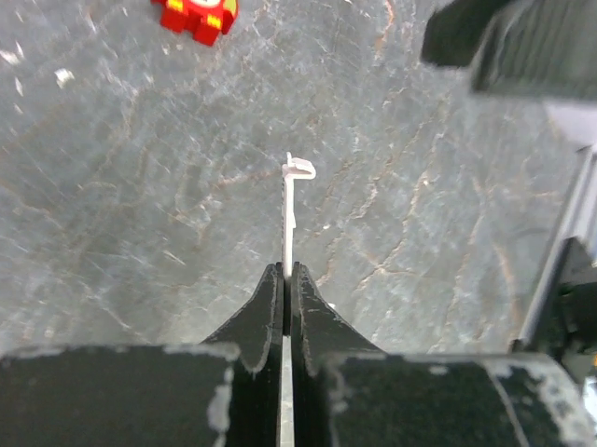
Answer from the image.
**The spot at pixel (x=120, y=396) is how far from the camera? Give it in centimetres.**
Around 3.1 centimetres.

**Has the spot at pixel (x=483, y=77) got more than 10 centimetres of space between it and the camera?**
No

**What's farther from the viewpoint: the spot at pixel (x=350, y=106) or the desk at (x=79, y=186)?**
The spot at pixel (x=350, y=106) sits farther back.

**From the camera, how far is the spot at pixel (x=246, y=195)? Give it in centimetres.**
Roughly 25.1 centimetres.

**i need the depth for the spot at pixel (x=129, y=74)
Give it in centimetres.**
Around 23.4 centimetres.

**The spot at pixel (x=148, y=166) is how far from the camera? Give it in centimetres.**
Roughly 22.4 centimetres.

